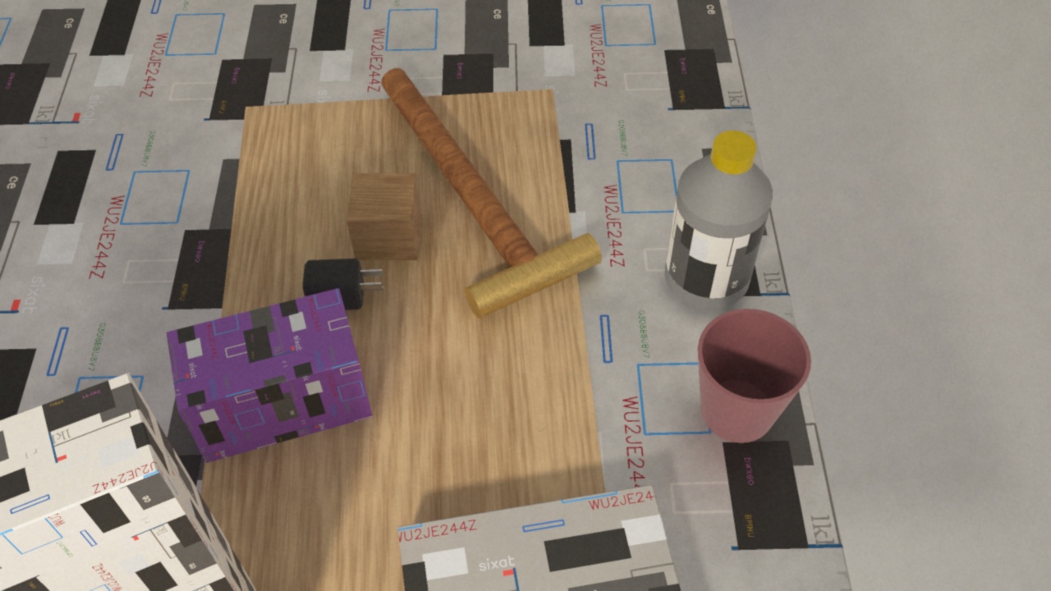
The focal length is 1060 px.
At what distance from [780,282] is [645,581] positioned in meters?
0.295

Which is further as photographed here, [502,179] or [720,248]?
[502,179]

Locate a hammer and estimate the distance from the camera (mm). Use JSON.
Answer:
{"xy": [488, 213], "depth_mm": 860}

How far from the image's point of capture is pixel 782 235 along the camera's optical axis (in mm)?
2052

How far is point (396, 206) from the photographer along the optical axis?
83.1 cm

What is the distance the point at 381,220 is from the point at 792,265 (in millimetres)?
1338

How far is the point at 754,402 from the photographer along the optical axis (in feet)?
2.283

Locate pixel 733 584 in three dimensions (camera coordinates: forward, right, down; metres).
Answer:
(0.701, 0.138, 0.192)

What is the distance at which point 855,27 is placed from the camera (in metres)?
2.411

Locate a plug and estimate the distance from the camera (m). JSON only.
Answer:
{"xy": [341, 278], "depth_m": 0.808}

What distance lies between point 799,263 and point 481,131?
120.4cm

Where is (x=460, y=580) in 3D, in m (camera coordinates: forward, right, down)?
(0.663, -0.041, 0.179)

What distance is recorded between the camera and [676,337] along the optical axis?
818 mm

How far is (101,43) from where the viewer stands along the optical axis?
1.027 metres

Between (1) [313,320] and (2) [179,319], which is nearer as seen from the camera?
(1) [313,320]

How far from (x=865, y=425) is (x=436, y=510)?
1251 mm

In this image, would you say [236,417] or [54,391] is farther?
[54,391]

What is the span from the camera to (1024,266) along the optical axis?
78.83 inches

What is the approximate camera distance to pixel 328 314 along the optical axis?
0.738 meters
